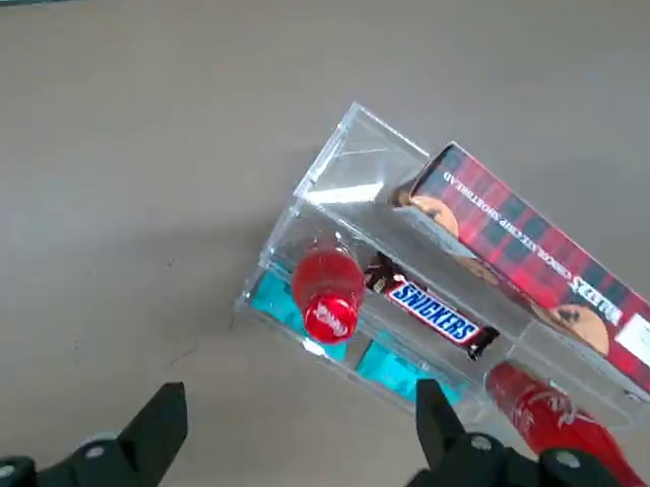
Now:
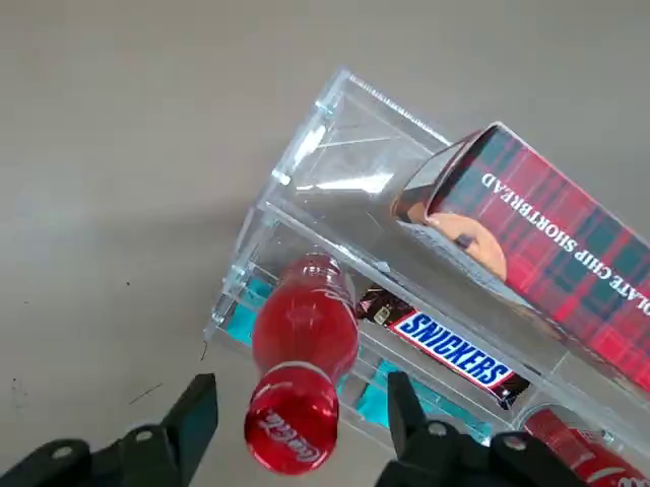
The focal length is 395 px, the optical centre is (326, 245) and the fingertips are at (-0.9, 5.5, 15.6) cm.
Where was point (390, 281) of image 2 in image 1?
[386, 253]
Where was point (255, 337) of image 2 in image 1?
[296, 283]
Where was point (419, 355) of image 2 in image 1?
[408, 318]
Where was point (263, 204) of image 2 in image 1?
[298, 193]
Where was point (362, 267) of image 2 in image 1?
[366, 241]
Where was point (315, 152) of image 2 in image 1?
[334, 159]
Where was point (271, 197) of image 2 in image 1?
[305, 190]
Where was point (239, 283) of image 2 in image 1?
[268, 261]
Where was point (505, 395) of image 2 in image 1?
[473, 349]
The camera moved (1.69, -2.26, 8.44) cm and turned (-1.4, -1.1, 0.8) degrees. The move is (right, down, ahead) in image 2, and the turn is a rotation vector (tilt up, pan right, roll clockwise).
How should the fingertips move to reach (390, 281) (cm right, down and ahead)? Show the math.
Match in image 1: (386, 253)
Lens distortion: small
Without the rotation = (386, 253) rotated by (1.4, 1.1, -0.8) degrees = (394, 242)
Disparity in y = 242 - 281 = -39 px
Pixels from centre = 242 - 245 = -3 px
Depth = (focal length * move down - pixels from centre * move ahead) / disparity = (395 * (-2.26) - (-3) * 8.44) / (-39) = (-892.7 - (-25.32)) / (-39) = -867.38 / (-39) = 22.2 cm
Right of the camera = (x - centre x) * depth / focal length = (390 - 326) * 22.2 / 395 = 3.6 cm
Down from the camera = (y - centre y) * depth / focal length = (281 - 245) * 22.2 / 395 = 2.0 cm
Offset = (right, down, depth) - fingertips = (3.6, 2.0, 22.2) - (-0.9, 5.5, 15.6) = (4.5, -3.5, 6.6) cm
Between the fingers? no
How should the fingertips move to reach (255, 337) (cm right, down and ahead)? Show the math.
Match in image 1: (296, 283)
Lens distortion: small
Without the rotation = (296, 283) rotated by (1.4, 1.1, -0.8) degrees = (304, 274)
Disparity in y = 274 - 337 = -63 px
Pixels from centre = 274 - 245 = 29 px
Depth = (focal length * move down - pixels from centre * move ahead) / disparity = (395 * (-2.26) - 29 * 8.44) / (-63) = (-892.7 - 244.76) / (-63) = -1137.46 / (-63) = 18.1 cm
Right of the camera = (x - centre x) * depth / focal length = (255 - 326) * 18.1 / 395 = -3.3 cm
Down from the camera = (y - centre y) * depth / focal length = (337 - 245) * 18.1 / 395 = 4.2 cm
Offset = (right, down, depth) - fingertips = (-3.3, 4.2, 18.1) - (-0.9, 5.5, 15.6) = (-2.4, -1.3, 2.5) cm
Between the fingers? no
